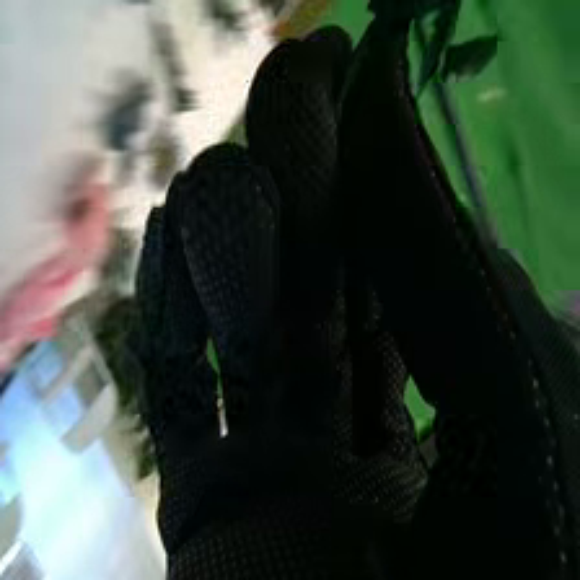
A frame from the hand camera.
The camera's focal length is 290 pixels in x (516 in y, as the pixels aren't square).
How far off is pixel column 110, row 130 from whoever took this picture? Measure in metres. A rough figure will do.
About 0.21 m
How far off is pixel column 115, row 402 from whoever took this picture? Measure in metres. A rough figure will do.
About 2.58 m
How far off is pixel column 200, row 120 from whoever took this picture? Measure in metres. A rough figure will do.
About 0.33 m
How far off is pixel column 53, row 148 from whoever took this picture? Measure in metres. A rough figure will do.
About 0.18 m
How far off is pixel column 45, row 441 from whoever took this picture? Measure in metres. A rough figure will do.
About 2.59 m
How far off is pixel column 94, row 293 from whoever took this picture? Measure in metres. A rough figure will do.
About 0.40 m
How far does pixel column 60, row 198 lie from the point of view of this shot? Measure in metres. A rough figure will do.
About 0.22 m
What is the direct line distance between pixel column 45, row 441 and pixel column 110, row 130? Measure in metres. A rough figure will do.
About 3.27 m
